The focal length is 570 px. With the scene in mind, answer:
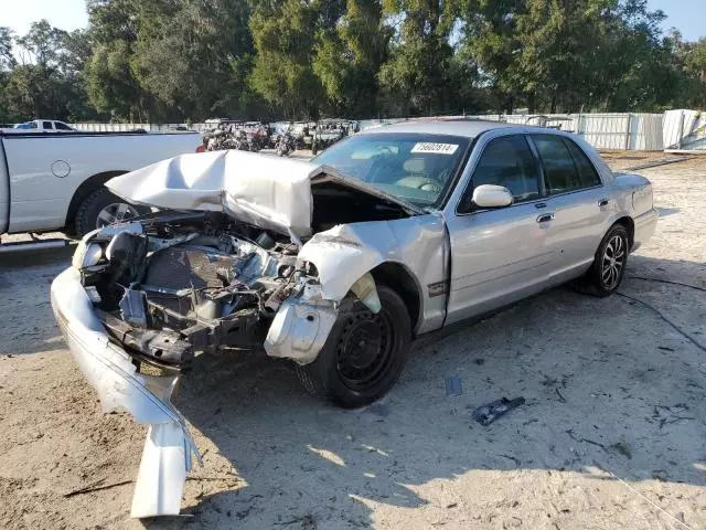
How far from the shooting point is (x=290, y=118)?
50.8 m

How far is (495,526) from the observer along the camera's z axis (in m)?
2.61

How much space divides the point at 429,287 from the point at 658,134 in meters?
24.2

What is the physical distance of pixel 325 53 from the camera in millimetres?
42688

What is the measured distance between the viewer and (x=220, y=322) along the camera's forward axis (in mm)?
2961

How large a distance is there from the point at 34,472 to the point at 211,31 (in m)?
58.1

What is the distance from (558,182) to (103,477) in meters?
4.00

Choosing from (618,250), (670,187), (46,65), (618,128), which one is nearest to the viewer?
(618,250)

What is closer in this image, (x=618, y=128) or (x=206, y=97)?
(x=618, y=128)

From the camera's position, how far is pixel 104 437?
327 cm

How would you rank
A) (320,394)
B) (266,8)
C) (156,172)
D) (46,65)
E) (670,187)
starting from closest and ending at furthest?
(320,394) → (156,172) → (670,187) → (266,8) → (46,65)

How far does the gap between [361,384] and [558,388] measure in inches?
55.1

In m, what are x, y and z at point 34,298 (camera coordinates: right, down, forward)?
(-3.19, 0.34, 5.71)

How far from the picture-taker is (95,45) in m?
68.8

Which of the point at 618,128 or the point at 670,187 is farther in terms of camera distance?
the point at 618,128

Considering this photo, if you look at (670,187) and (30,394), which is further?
(670,187)

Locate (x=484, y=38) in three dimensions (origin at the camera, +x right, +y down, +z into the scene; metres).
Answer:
(8.01, -13.77, 34.59)

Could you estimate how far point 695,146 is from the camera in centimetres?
2275

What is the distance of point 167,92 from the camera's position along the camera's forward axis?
181 feet

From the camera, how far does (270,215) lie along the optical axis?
11.7ft

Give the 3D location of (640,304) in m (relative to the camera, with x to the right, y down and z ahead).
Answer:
(2.77, 0.38, 5.49)

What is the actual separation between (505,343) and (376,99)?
133 ft

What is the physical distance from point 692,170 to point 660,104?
25753 millimetres
